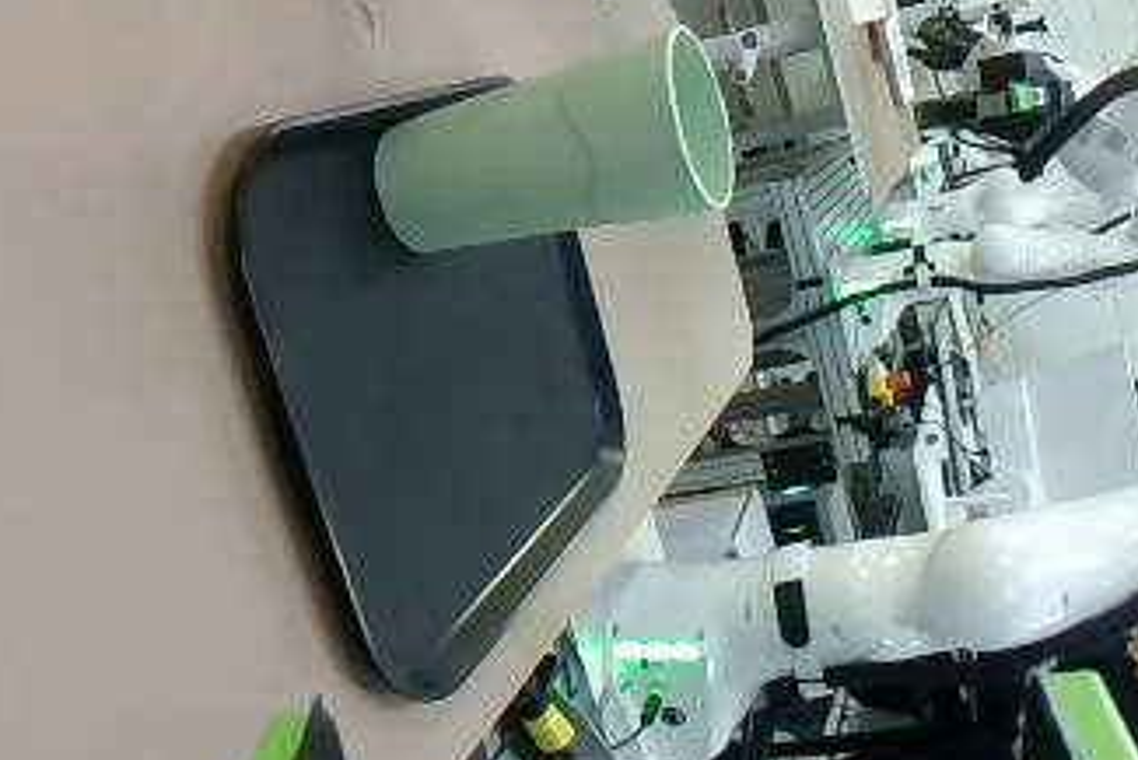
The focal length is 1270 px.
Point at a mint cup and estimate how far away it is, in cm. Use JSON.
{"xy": [621, 138], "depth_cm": 54.8}
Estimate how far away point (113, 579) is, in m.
0.392
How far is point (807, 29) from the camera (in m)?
2.540
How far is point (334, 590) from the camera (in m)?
0.507
